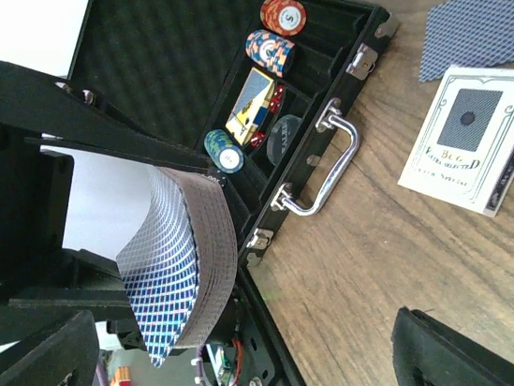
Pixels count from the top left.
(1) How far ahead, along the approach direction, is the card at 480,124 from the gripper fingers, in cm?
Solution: 16.2
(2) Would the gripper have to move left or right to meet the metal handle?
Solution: right
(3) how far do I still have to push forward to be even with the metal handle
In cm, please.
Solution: 27.3
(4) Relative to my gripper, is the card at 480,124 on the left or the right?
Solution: right
